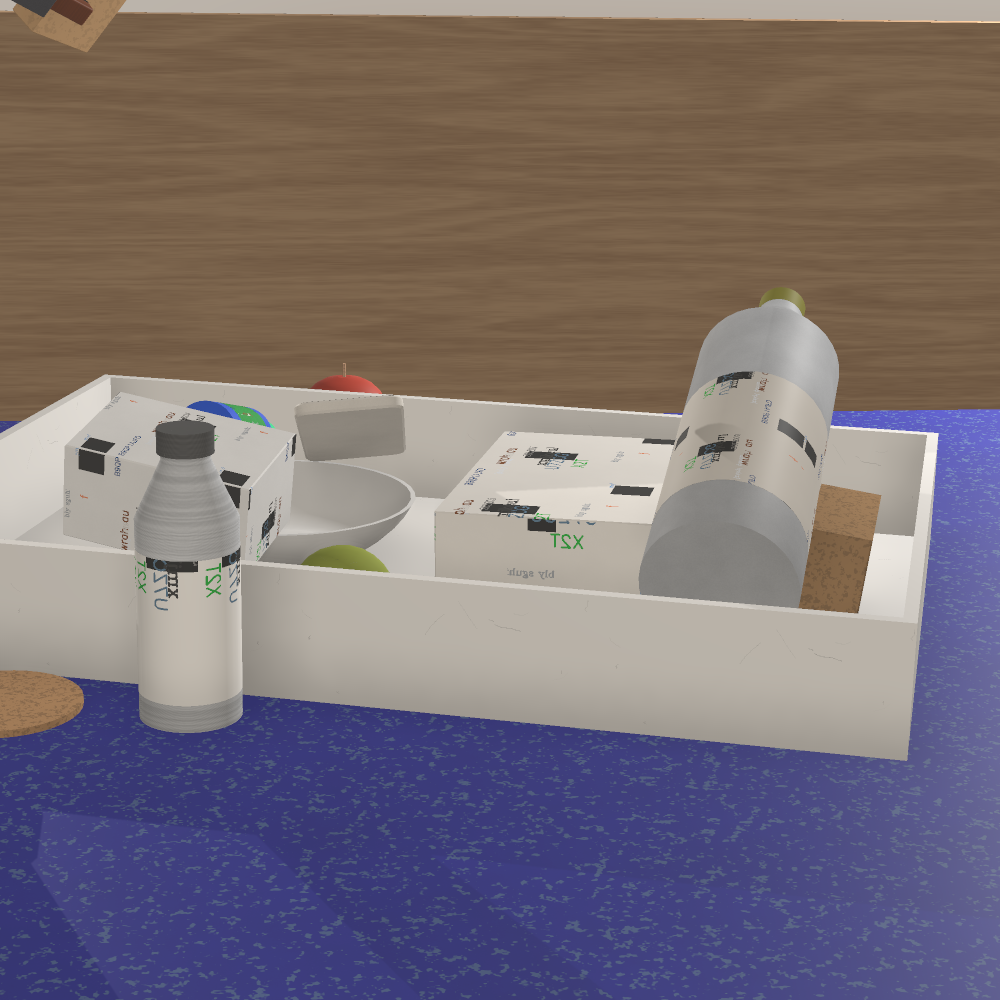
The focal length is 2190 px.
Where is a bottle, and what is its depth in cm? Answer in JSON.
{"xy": [746, 461], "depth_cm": 120.8}
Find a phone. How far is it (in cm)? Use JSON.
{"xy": [351, 427], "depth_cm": 142.2}
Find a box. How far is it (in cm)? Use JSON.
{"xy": [839, 549], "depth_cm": 126.2}
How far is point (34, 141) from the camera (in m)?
1.856
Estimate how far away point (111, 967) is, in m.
0.905
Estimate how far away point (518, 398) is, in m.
1.971
